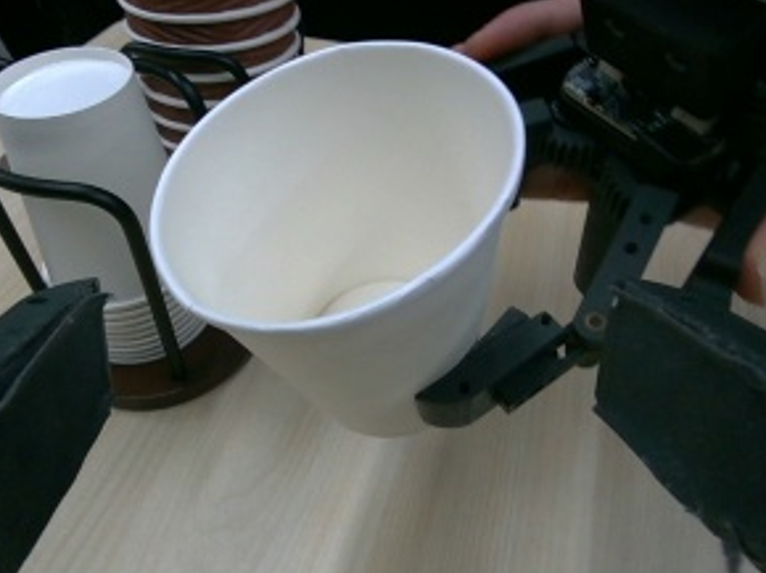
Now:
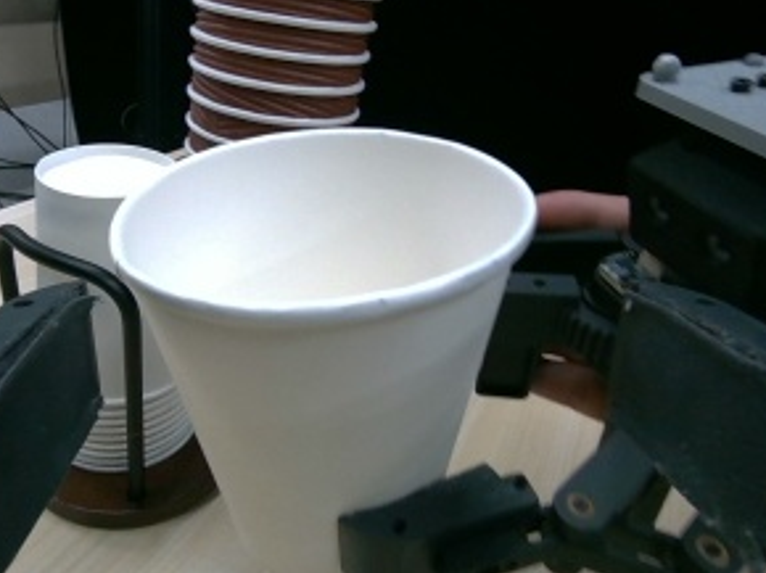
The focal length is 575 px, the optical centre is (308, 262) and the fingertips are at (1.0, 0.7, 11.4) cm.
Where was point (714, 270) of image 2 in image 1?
[672, 78]
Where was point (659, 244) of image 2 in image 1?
[617, 56]
